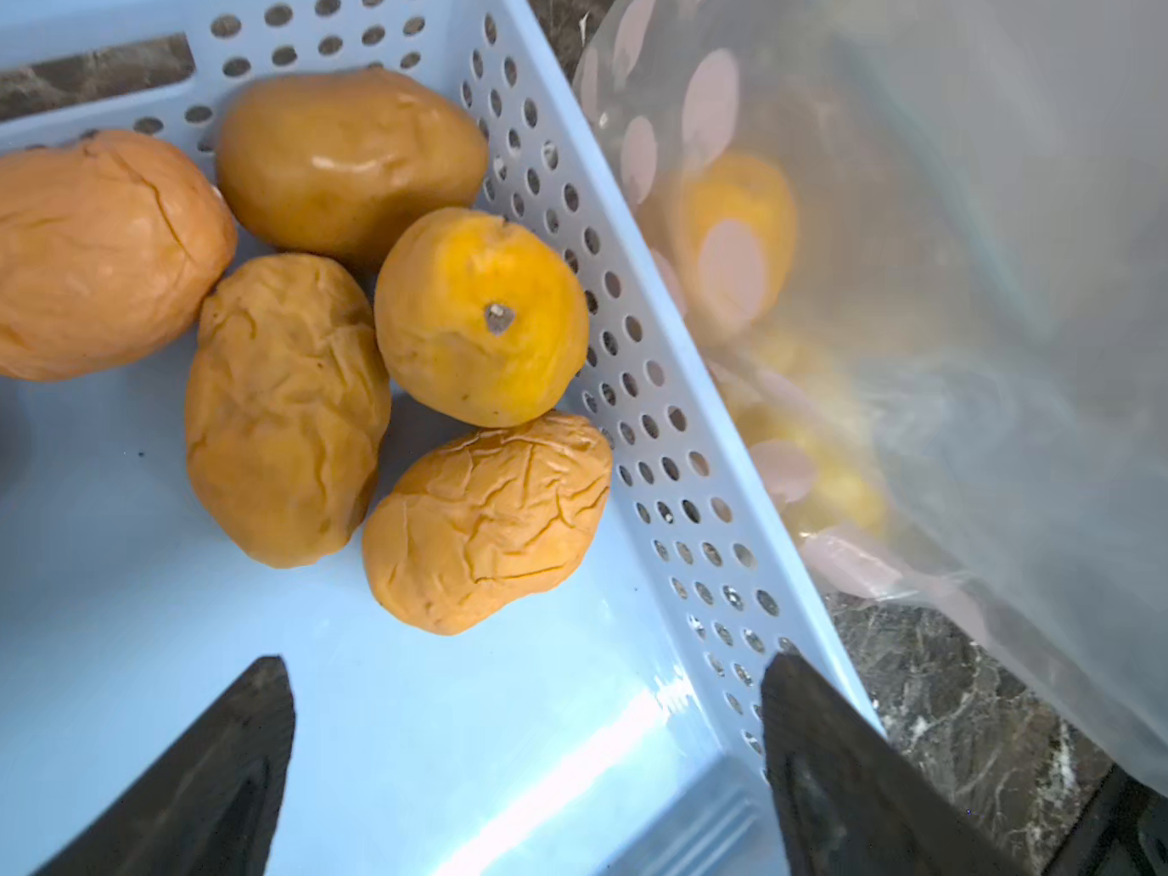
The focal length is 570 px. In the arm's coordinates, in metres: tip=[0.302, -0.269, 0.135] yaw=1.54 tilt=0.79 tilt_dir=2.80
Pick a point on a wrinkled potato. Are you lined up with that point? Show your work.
Wrinkled potato: pixel (480, 530)
Spot straight below the gripper: (445, 618)
Error right in the picture ≈ 0.008 m
Error up in the picture ≈ 0.024 m
Picture right, in the arm's axes = (cos(yaw), sin(yaw)) = (cos(1.54), sin(1.54)) = (0.031, 1.000)
Picture up, in the arm's axes = (-sin(yaw), cos(yaw)) = (-1.000, 0.031)
Move = error right · picture right + error up · picture up = 0.008 · (0.031, 1.000) + 0.024 · (-1.000, 0.031) = (-0.024, 0.009) m
Target = tip + move = (0.302, -0.269) + (-0.024, 0.009) = (0.278, -0.260) m
Distance to move = √((-0.024)² + 0.009²) = 0.026 m
Lined up (within 0.02 m)? 0.026 ≥ 0.02, so no
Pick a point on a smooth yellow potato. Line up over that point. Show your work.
Smooth yellow potato: pixel (344, 152)
Spot straight below the gripper: (445, 618)
Error right in the picture ≈ -0.039 m
Error up in the picture ≈ 0.128 m
Picture right, in the arm's axes = (cos(yaw), sin(yaw)) = (cos(1.54), sin(1.54)) = (0.031, 1.000)
Picture up, in the arm's axes = (-sin(yaw), cos(yaw)) = (-1.000, 0.031)
Move = error right · picture right + error up · picture up = -0.039 · (0.031, 1.000) + 0.128 · (-1.000, 0.031) = (-0.129, -0.035) m
Target = tip + move = (0.302, -0.269) + (-0.129, -0.035) = (0.173, -0.304) m
Distance to move = √((-0.129)² + (-0.035)²) = 0.134 m
Lined up to begin with (within 0.02 m)? 0.134 ≥ 0.02, so no
